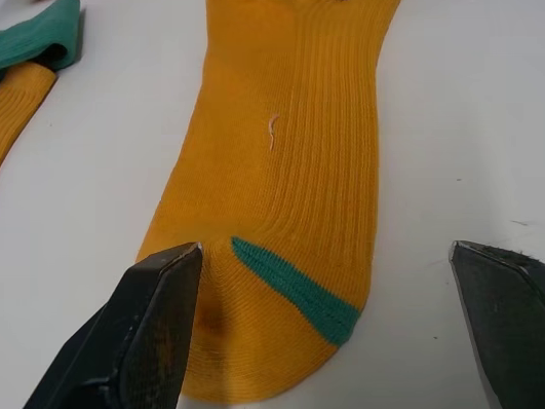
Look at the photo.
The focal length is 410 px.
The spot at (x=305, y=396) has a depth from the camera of 3.5 in.
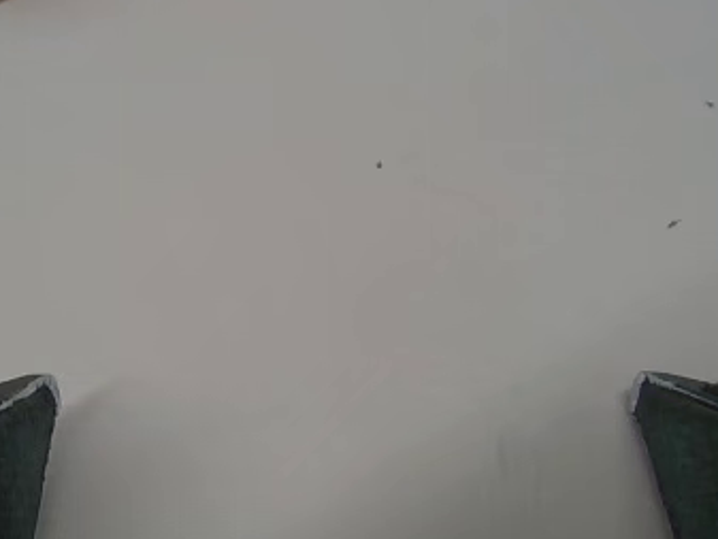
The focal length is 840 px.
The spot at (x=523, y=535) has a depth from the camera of 3.7 in.
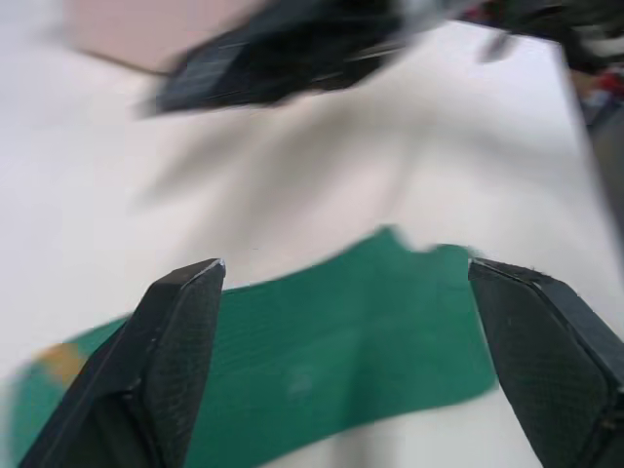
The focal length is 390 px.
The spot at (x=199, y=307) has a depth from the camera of 3.2 in.
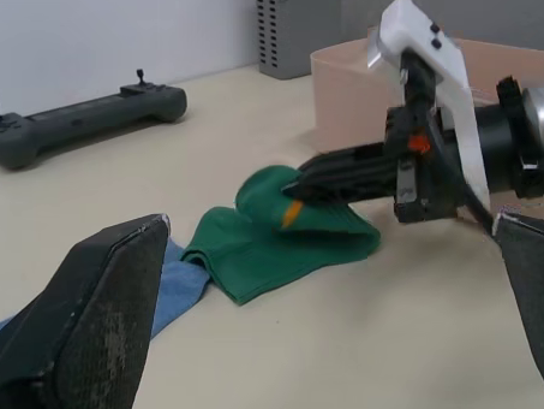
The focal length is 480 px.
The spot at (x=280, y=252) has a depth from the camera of 12.4 in.
